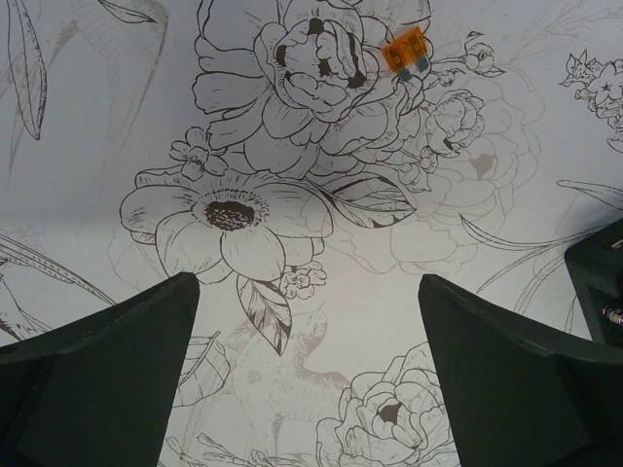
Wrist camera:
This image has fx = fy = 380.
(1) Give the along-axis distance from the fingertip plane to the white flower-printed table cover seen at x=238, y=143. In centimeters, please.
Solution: In the pointing direction, the distance still to close between the jaws and the white flower-printed table cover is 6.3 cm.
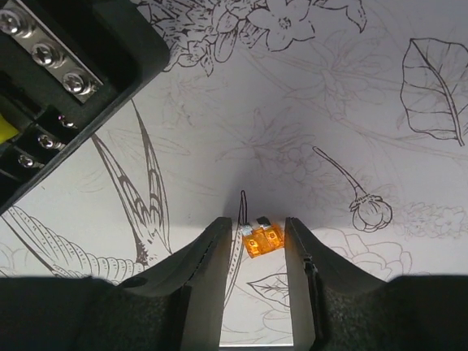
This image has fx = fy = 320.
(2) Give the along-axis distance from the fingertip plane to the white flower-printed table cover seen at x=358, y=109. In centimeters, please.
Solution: In the pointing direction, the distance still to close between the jaws and the white flower-printed table cover is 2.3 cm.
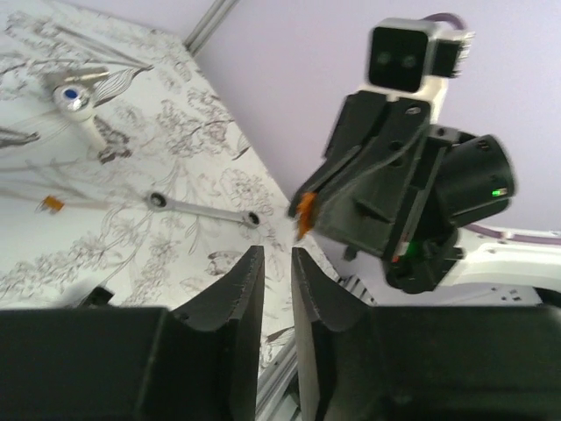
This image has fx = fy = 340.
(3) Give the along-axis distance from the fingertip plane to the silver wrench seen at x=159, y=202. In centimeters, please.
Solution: In the pointing direction, the distance still to close between the jaws and the silver wrench is 26.0 cm.
